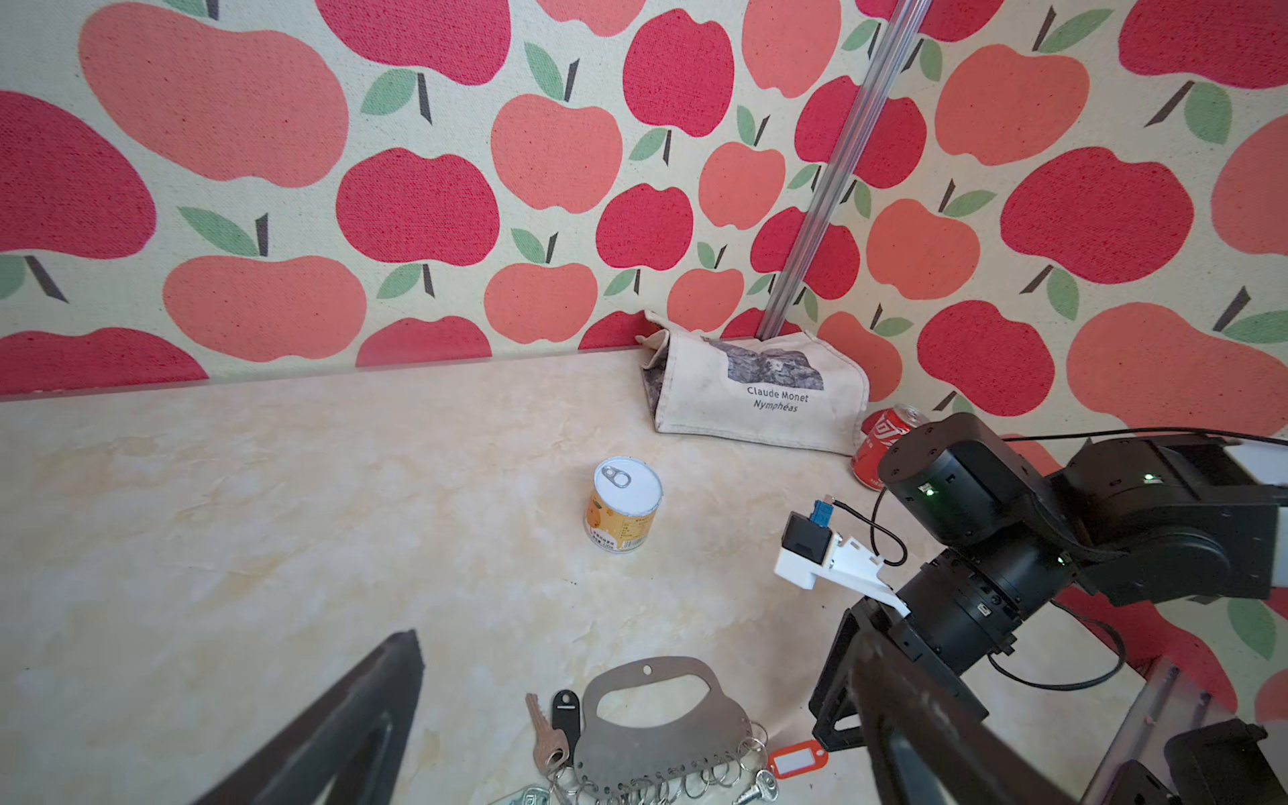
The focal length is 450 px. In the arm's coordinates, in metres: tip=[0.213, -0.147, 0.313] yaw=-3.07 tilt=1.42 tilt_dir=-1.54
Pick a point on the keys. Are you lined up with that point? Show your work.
Keys: at (547, 738)
Going straight down, the gripper lands: below the image
Error right in the image: about 0.007 m
Error up in the image: about 0.091 m
Image right, in the arm's axes = (cos(yaw), sin(yaw)) = (cos(-3.07), sin(-3.07)) = (-0.997, -0.072)
Image up, in the arm's axes = (-sin(yaw), cos(yaw)) = (0.072, -0.997)
Move = error right * image right + error up * image up = 0.007 * (-0.997, -0.072) + 0.091 * (0.072, -0.997) = (0.000, -0.091) m
Goal = tip + move = (0.213, -0.147) + (0.000, -0.091) = (0.213, -0.238) m
Distance to move = sqrt(0.000^2 + (-0.091)^2) = 0.091 m
Lined up (within 0.02 m)? 0.091 >= 0.02, so no
